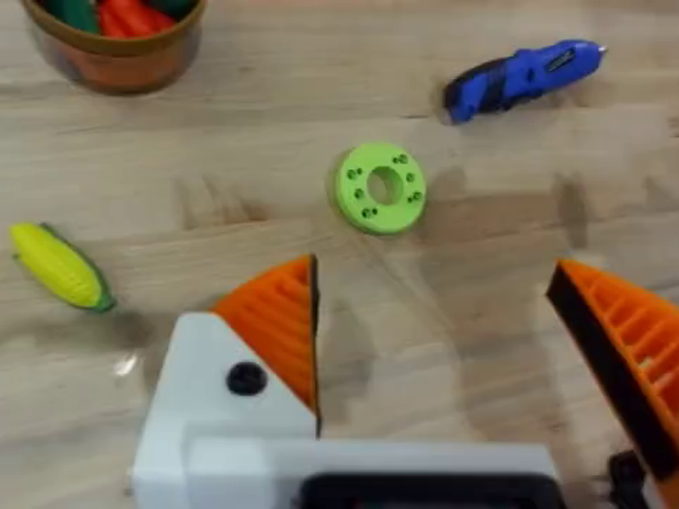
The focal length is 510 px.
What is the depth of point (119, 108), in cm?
44.4
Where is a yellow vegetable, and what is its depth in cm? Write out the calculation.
Location: (61, 266)
Opposite edges: (11, 225), (109, 309)
Apparent size = √((109 - 11)² + (309 - 225)²) = 129 px
Actual size ≈ 9.5 cm
Depth = focal length × actual size / apparent size = 510 × 9.5 / 129 = 37.6 cm
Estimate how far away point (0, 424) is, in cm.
38.0
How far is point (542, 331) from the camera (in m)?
0.54
